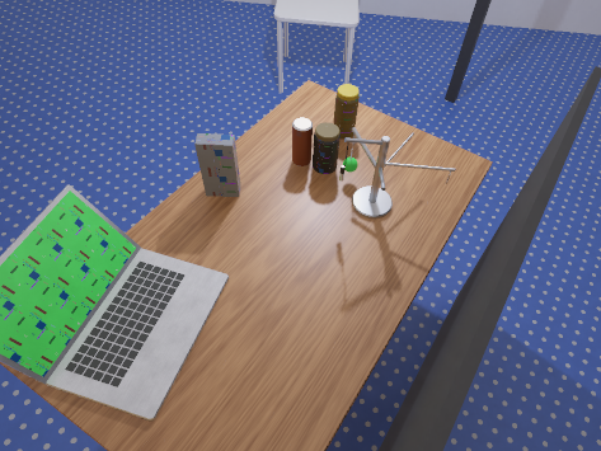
the can near (301,141) z distance from camera - 119 cm
sensor-to-laptop near (88,309) distance - 96 cm
line length the jar near (325,148) to pixel (111,156) - 152 cm
the jar near (325,148) distance from viewpoint - 116 cm
greater camera distance (pixel (111,156), pixel (289,423)) - pixel (111,156)
distance from camera to pixel (126,261) - 104 cm
